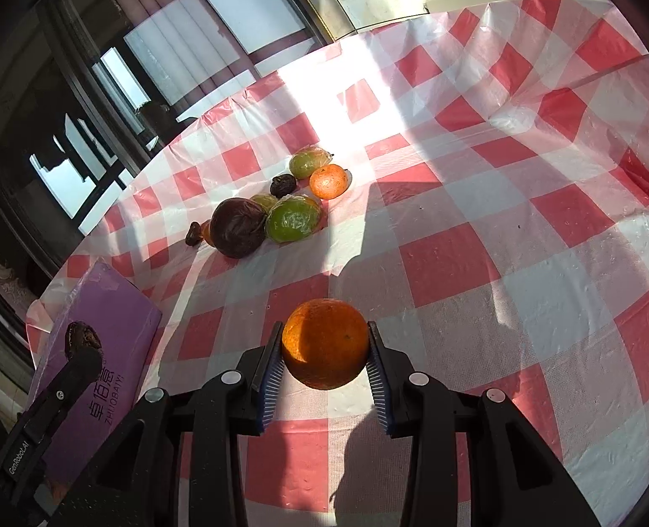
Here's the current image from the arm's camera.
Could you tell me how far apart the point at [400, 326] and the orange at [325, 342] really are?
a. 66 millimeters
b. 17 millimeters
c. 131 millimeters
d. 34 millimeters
a
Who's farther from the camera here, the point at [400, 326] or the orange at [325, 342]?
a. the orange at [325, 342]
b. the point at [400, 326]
b
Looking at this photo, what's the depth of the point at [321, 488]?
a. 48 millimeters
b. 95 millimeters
b
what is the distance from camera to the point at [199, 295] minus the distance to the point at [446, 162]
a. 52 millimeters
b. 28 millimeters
a
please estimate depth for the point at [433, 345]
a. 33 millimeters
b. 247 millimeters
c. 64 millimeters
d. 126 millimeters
d
